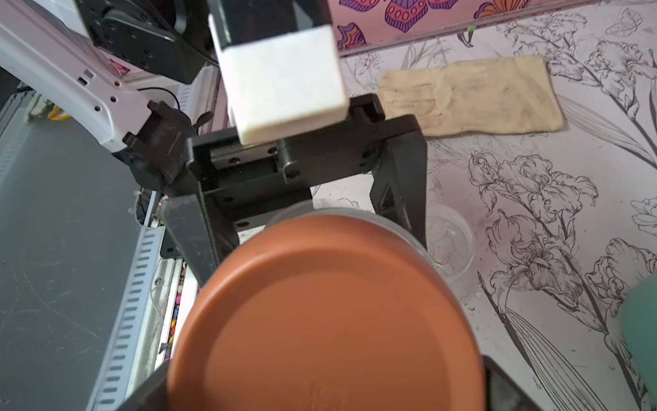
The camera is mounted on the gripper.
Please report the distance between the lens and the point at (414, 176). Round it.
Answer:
about 15 cm
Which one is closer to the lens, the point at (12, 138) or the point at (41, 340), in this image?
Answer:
the point at (41, 340)
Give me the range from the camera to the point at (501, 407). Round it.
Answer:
about 8 cm
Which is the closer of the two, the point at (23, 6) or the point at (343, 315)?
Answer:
the point at (343, 315)
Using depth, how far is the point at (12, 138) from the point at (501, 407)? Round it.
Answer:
about 94 cm
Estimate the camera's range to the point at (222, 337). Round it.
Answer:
about 8 cm
